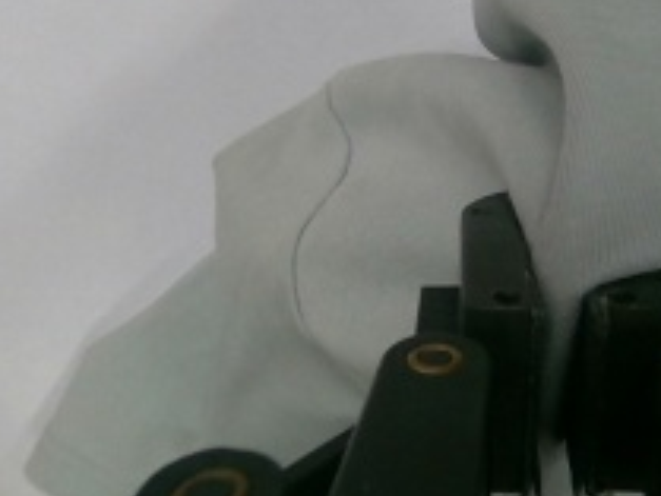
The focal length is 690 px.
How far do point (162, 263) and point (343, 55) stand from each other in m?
0.114

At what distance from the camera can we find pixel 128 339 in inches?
11.78

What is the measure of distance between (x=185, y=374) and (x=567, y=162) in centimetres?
23.1

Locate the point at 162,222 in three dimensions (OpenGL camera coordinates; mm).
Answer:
(-67, 11, -299)

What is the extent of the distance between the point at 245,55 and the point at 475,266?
0.757 ft

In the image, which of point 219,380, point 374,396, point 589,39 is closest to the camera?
point 374,396

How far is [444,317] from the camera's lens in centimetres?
8.8

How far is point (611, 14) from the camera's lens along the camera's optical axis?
9.8cm

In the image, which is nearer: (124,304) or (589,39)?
(589,39)

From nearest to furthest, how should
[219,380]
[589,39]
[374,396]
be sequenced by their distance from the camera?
[374,396] → [589,39] → [219,380]

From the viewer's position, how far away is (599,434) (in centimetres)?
8.0

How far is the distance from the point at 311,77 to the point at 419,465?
0.252m

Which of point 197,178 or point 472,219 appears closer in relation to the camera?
point 472,219

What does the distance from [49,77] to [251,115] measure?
85 mm

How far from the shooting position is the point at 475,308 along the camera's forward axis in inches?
3.12

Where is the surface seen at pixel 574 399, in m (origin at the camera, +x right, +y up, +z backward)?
(0.032, -0.020, -0.086)

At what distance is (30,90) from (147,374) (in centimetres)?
12.7

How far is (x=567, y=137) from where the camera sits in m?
0.091

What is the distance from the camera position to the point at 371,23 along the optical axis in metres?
0.290

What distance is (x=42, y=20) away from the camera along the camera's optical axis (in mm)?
306

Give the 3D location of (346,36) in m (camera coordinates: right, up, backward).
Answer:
(0.007, 0.090, -0.291)

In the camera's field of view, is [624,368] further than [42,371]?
No

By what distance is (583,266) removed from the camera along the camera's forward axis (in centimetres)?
8.5
